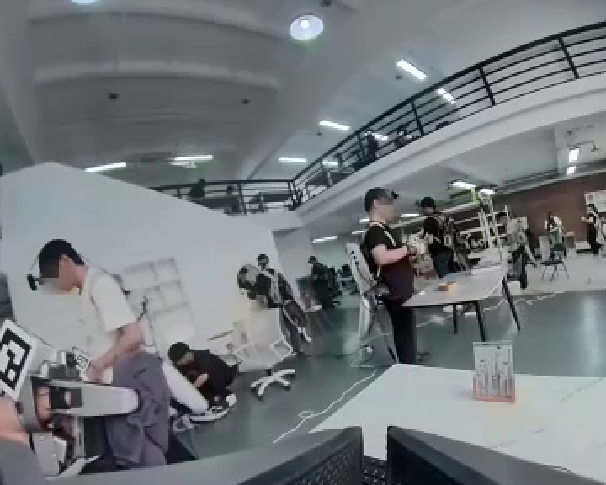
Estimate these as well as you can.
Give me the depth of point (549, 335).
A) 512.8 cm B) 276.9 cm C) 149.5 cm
C

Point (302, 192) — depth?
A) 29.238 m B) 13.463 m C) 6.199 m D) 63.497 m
C

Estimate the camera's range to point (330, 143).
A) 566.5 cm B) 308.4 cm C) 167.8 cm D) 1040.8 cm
A

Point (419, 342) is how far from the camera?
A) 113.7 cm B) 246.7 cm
B

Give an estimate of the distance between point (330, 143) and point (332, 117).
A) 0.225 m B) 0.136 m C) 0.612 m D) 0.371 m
C

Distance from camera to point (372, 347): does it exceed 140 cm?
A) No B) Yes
B

